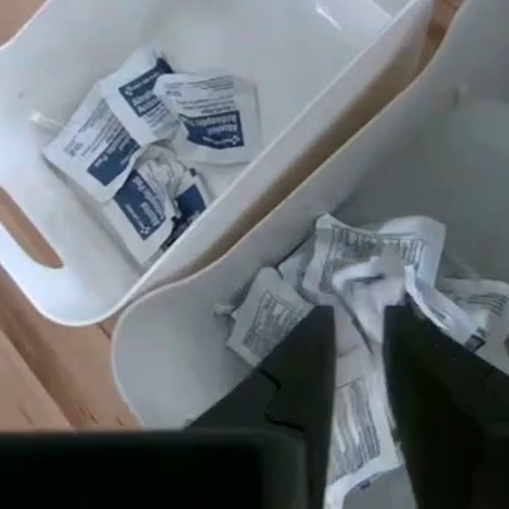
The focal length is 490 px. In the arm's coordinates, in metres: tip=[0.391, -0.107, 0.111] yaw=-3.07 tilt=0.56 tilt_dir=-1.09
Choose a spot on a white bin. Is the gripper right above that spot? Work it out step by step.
White bin: at (317, 32)
Where the gripper would land: (402, 318)
Error right in the picture ≈ -0.039 m
Error up in the picture ≈ 0.142 m
Picture right, in the arm's axes = (cos(yaw), sin(yaw)) = (cos(-3.07), sin(-3.07)) = (-0.997, -0.072)
Picture up, in the arm's axes = (-sin(yaw), cos(yaw)) = (0.072, -0.997)
Move = error right * picture right + error up * picture up = -0.039 * (-0.997, -0.072) + 0.142 * (0.072, -0.997) = (0.049, -0.139) m
New position = tip + move = (0.391, -0.107) + (0.049, -0.139) = (0.440, -0.246) m
Length of the move = sqrt(0.049^2 + (-0.139)^2) = 0.147 m
Lined up (within 0.02 m)? 0.147 >= 0.02, so no
